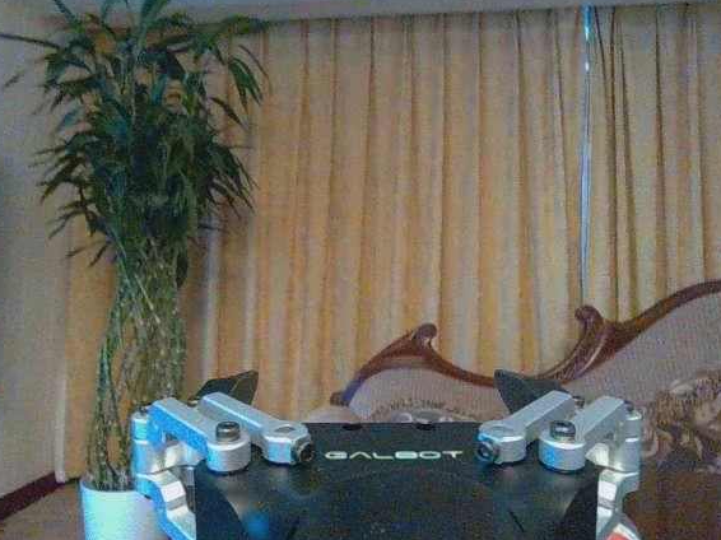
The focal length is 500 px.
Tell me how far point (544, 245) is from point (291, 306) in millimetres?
1212

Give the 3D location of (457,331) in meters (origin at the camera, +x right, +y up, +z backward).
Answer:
(0.449, -0.285, -2.328)

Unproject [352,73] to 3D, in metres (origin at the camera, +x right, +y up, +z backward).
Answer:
(-0.041, 0.962, -2.433)

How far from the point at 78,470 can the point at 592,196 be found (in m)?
2.782

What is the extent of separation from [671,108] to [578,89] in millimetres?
427

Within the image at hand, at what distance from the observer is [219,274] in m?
2.456

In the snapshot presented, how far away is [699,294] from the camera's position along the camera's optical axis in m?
1.722

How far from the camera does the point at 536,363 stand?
227.2 cm

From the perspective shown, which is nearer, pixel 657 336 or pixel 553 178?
pixel 657 336

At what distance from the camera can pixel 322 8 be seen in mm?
2317

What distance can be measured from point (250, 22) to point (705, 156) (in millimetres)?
2060

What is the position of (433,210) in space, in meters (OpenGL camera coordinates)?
(0.342, 0.278, -2.353)

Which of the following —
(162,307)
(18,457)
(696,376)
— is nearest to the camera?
(696,376)

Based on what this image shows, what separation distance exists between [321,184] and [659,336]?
5.048ft

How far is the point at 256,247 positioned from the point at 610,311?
5.425 ft

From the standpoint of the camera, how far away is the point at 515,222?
2.313m

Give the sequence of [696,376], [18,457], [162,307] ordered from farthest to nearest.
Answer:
1. [18,457]
2. [162,307]
3. [696,376]

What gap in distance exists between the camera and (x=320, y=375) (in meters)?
2.405

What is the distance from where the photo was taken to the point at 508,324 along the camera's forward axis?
2.309m

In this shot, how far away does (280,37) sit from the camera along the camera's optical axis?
2485 millimetres

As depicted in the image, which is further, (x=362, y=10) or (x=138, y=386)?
(x=362, y=10)

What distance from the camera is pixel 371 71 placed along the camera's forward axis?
2423mm

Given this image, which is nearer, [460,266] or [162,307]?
[162,307]
